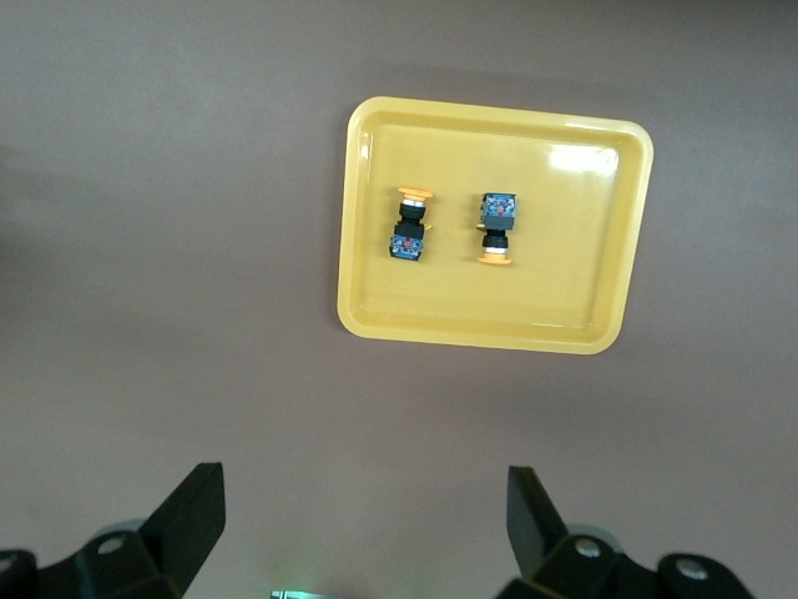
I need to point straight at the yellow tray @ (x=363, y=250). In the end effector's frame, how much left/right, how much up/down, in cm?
left 3; up 7
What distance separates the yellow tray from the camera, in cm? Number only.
57
